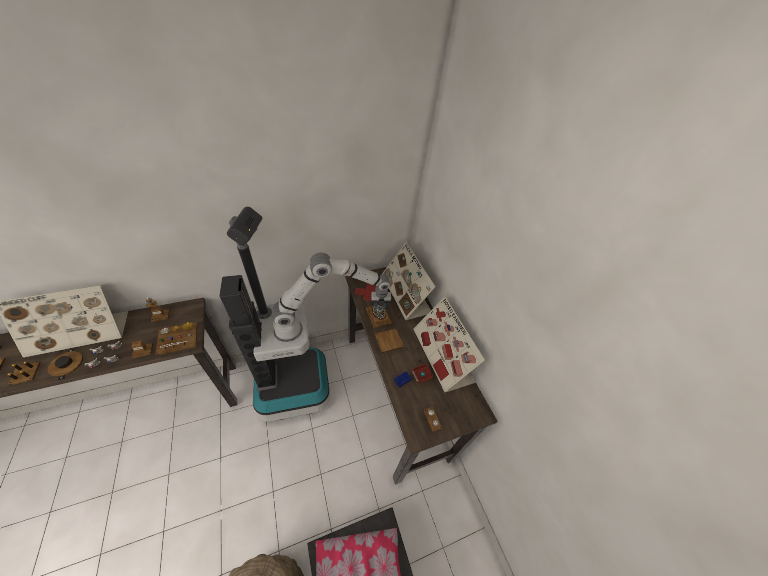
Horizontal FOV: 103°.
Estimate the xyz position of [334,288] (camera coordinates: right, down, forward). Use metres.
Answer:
(-0.364, 0.004, 2.266)

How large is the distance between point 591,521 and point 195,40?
2.222 m

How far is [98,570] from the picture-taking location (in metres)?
1.632

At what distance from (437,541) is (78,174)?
8.472 feet

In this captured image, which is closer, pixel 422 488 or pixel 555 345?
pixel 555 345

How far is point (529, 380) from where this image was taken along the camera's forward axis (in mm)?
1275

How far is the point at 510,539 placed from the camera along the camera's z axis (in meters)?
1.660

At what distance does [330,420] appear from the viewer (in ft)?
7.385

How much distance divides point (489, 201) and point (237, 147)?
113.5 cm

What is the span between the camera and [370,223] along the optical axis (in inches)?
76.49

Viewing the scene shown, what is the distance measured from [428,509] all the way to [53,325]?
2.324 metres

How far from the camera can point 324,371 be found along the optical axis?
2.266 m

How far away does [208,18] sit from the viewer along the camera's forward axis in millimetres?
1062

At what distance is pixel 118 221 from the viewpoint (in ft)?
4.710

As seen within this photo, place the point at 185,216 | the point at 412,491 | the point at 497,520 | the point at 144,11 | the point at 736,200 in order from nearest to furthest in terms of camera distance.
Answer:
the point at 736,200 → the point at 144,11 → the point at 185,216 → the point at 497,520 → the point at 412,491

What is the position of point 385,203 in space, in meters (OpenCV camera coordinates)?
(0.009, -0.513, 1.871)

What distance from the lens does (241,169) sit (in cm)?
145.3

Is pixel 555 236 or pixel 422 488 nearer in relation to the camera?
pixel 555 236

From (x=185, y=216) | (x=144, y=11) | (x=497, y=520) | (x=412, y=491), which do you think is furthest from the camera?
(x=412, y=491)

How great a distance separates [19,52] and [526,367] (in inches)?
81.61

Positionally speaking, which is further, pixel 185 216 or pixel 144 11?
pixel 185 216

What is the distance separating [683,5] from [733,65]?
17.0cm

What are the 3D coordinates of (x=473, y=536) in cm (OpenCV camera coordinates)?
(54.2, 150.4, 186.5)
